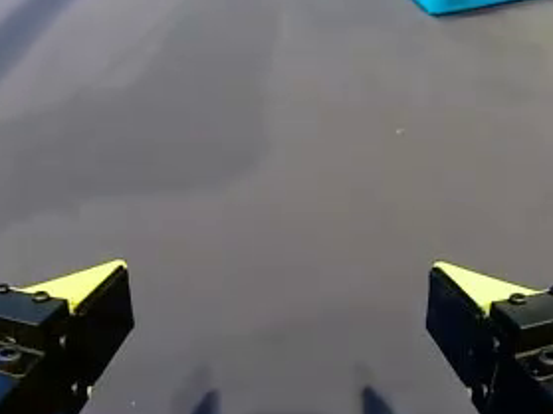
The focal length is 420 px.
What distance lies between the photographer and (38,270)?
0.276 m

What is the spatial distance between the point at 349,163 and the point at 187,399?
0.684ft

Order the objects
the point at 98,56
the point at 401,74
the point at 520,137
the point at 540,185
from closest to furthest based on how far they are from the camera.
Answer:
the point at 540,185
the point at 520,137
the point at 401,74
the point at 98,56

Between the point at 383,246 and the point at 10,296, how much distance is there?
0.793 ft

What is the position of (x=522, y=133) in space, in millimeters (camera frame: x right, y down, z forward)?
(225, -57, 330)

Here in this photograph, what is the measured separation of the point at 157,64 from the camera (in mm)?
391

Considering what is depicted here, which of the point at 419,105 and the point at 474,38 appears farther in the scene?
the point at 474,38

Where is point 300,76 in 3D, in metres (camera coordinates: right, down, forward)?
(0.022, -0.121, 0.374)

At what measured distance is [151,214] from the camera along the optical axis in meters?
0.301

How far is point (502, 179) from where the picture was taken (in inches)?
12.05

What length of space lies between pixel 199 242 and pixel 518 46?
40.4 cm

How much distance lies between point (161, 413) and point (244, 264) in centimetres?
11.5

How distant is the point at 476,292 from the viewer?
0.092 m

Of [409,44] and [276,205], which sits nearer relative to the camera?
[276,205]

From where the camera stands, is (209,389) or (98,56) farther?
(98,56)

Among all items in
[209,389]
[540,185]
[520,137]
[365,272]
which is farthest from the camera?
[520,137]

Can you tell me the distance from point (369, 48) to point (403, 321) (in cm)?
27.5

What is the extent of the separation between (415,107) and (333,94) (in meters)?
0.075

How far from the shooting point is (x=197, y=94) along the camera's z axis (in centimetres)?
36.7

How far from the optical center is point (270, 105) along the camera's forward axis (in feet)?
1.170

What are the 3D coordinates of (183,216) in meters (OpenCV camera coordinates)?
(-0.068, 0.009, 0.300)

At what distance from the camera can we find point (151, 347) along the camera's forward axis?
0.820 feet

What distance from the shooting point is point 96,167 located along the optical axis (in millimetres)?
325
